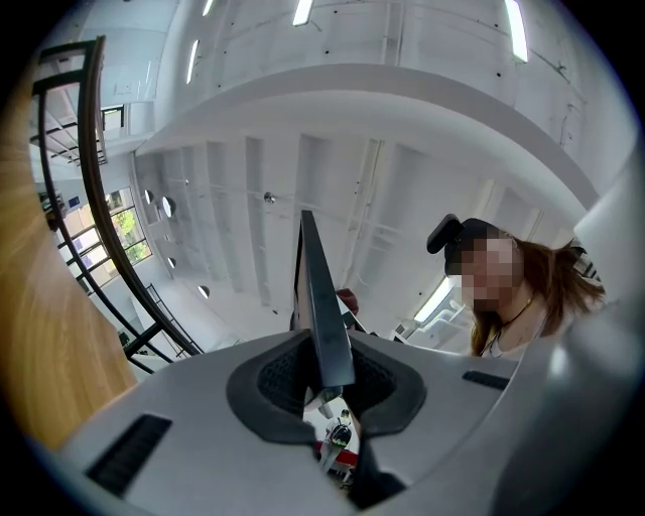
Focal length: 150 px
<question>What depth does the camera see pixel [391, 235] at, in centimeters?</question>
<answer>244.1 cm.</answer>
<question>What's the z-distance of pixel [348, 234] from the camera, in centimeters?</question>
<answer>272.5 cm.</answer>
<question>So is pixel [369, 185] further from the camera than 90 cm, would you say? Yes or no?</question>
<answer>Yes.</answer>
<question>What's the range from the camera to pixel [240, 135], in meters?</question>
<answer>2.674 m.</answer>
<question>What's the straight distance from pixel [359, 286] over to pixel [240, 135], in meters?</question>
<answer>4.311 m.</answer>
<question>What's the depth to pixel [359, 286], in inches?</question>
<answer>126.0 in.</answer>
